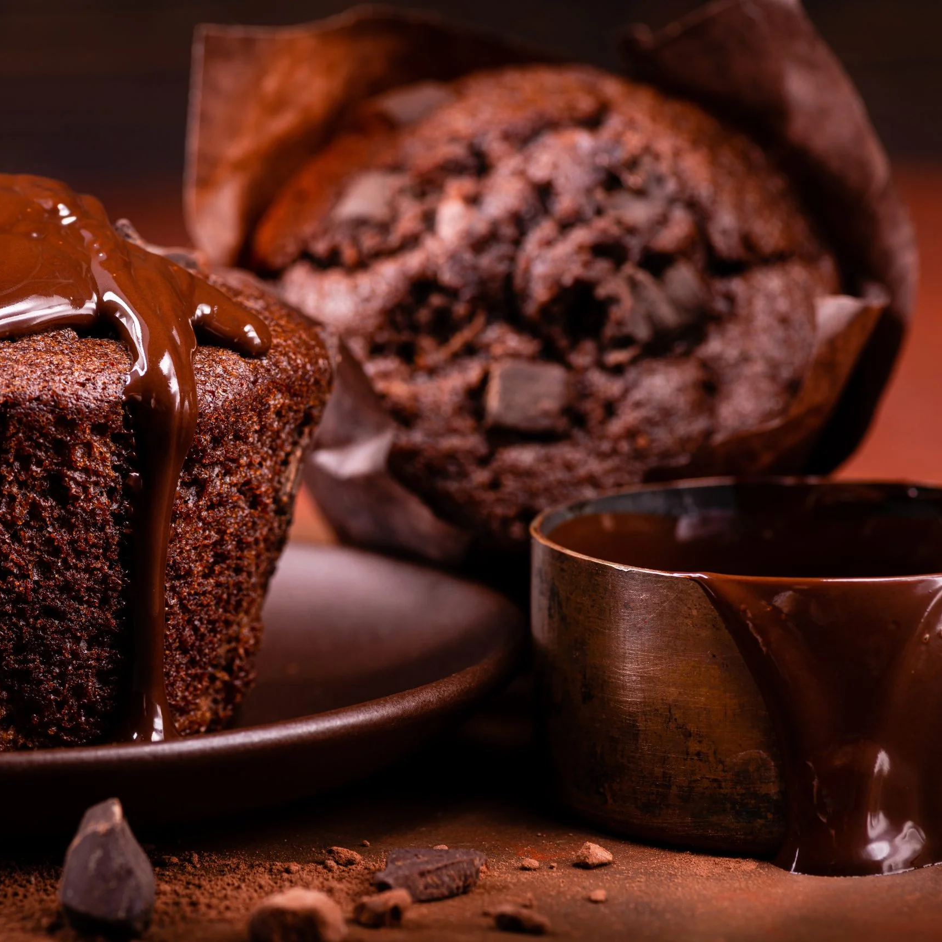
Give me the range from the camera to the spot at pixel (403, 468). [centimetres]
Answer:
Approximately 30.4 cm.
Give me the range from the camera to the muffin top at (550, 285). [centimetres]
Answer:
Approximately 29.9 cm.
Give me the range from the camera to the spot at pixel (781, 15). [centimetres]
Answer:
Approximately 30.3 cm.
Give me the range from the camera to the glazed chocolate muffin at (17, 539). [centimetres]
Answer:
Approximately 24.7 cm.
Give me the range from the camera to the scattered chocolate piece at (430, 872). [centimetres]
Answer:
Approximately 23.0 cm.
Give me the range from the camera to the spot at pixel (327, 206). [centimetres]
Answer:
Approximately 31.8 cm.
